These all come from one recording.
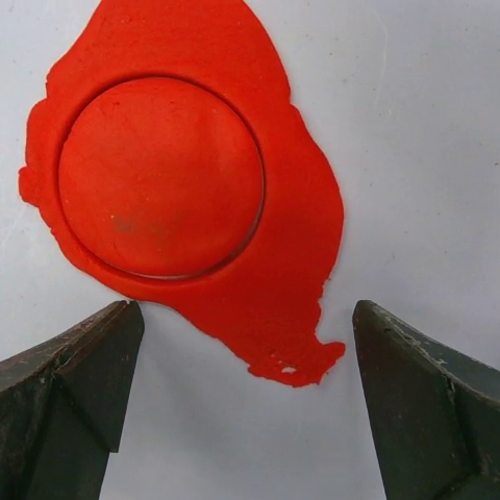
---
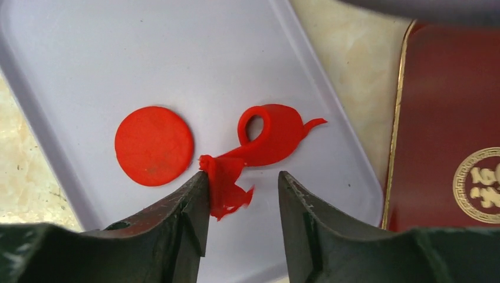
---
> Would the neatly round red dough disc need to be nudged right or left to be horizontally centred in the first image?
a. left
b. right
b
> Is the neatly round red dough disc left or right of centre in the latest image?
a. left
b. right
a
